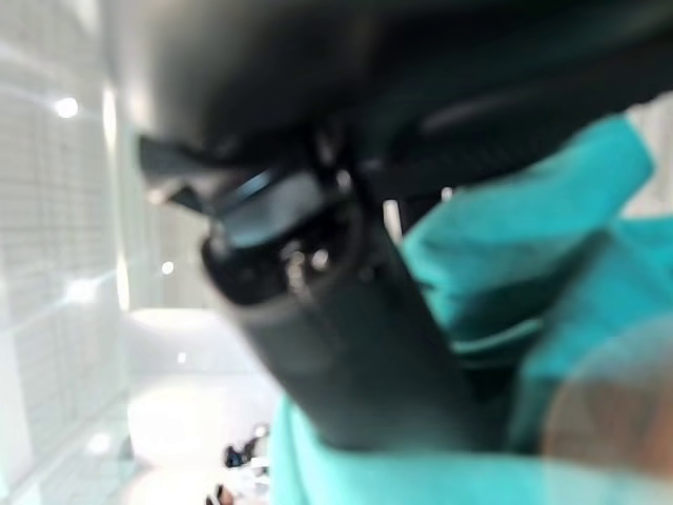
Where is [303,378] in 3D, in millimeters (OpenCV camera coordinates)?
(-7, 23, 65)

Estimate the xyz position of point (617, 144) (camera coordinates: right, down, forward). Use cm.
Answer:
(7.0, -3.0, 7.8)

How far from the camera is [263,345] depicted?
2.48 inches

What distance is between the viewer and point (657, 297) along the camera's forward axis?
0.259ft

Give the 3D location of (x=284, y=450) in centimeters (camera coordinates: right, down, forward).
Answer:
(-1.3, 4.9, 8.4)

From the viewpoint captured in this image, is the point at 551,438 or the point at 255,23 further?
the point at 551,438

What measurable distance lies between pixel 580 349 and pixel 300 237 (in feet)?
0.235

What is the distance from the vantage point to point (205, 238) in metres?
0.067

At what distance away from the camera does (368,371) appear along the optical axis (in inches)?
2.50

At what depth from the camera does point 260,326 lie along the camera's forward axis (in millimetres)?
60

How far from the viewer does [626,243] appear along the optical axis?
83 millimetres

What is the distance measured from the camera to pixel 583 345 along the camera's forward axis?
0.249ft

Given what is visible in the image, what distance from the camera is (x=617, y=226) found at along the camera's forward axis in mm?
84

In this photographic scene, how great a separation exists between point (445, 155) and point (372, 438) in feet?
0.204

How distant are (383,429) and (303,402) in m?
0.019

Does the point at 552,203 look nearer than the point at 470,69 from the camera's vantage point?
No

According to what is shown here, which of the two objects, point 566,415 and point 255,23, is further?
point 566,415

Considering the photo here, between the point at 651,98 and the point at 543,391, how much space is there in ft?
0.201

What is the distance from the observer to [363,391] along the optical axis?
0.065m
